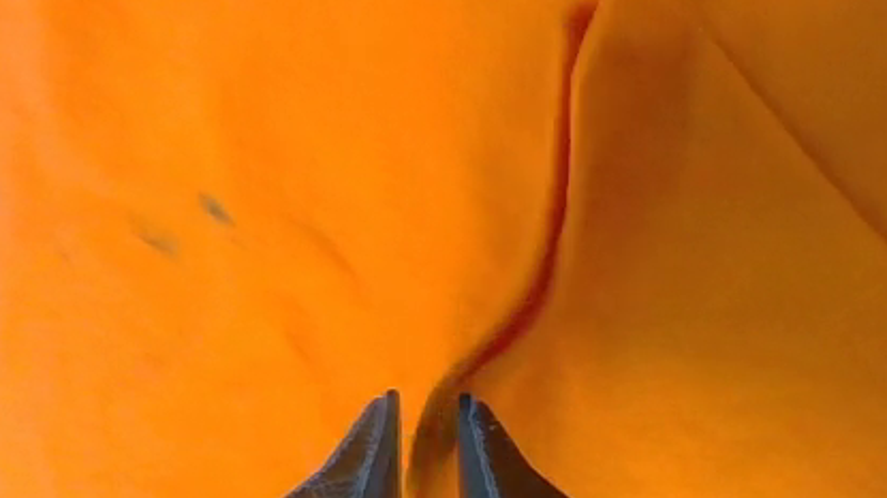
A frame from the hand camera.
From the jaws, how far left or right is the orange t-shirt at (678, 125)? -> 42mm right
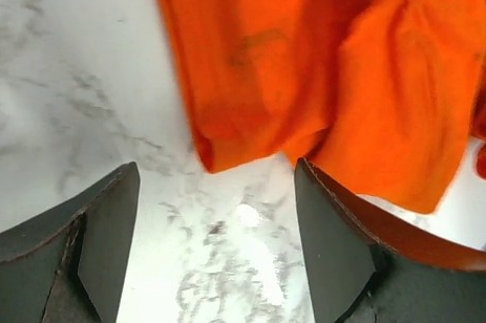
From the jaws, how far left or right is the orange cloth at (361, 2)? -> 68mm right
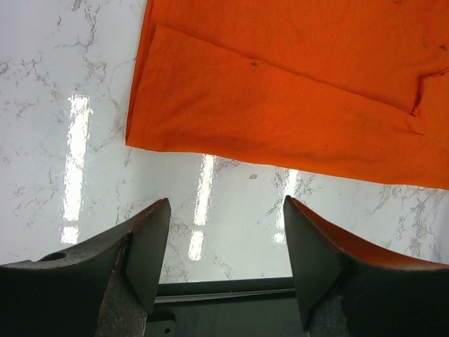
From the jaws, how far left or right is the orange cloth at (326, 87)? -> 123mm right
